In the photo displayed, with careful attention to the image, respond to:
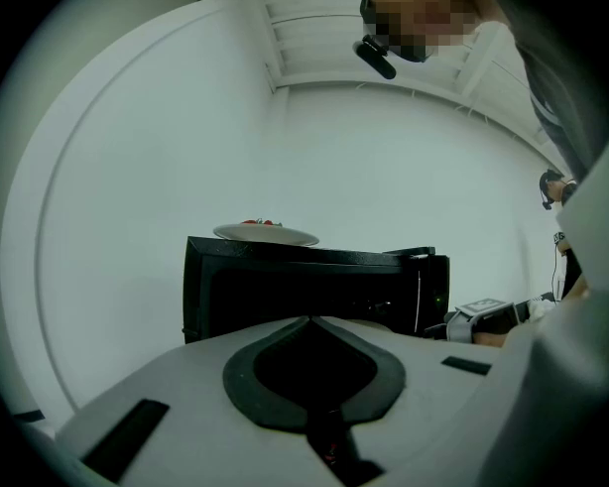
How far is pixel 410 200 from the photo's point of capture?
852mm

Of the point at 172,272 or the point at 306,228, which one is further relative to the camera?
the point at 306,228

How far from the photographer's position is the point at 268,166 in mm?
984

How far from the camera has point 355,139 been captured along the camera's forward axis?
936 mm

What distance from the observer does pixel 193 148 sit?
1.564 feet

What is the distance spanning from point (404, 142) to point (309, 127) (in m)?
0.73

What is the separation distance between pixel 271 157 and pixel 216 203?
57.4cm

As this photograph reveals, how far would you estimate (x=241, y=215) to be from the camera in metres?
0.86

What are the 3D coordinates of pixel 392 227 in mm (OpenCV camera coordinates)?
(554, -101, 862)

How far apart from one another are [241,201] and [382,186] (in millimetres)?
901

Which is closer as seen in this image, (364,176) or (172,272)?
(172,272)

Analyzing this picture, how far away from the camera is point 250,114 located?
0.84 meters

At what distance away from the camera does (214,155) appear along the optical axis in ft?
1.97

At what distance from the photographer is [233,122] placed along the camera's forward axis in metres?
0.69

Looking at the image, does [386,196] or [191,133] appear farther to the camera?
[386,196]

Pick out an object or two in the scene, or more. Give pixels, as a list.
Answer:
- plate (266, 232)
- fridge (308, 287)

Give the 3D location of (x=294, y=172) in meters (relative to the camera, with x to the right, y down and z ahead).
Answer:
(-0.074, -0.495, 0.978)

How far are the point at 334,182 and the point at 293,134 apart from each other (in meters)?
0.53
